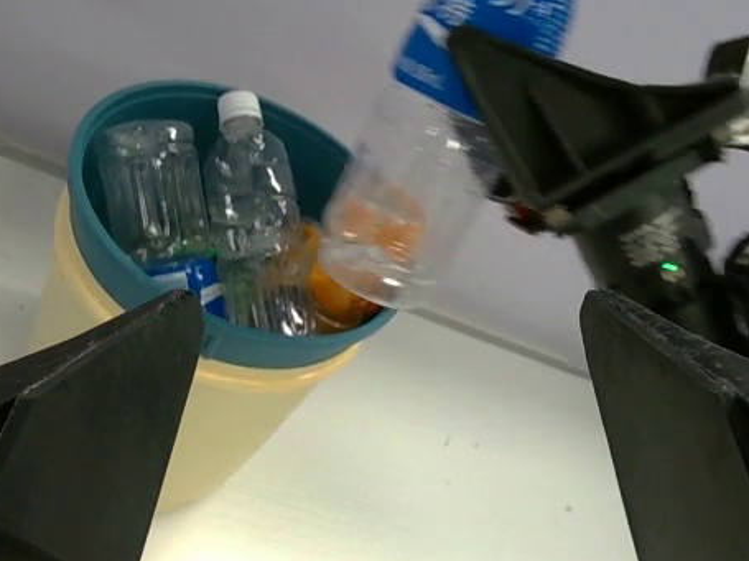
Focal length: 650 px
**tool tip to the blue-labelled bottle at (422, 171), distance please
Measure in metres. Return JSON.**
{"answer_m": 0.139}

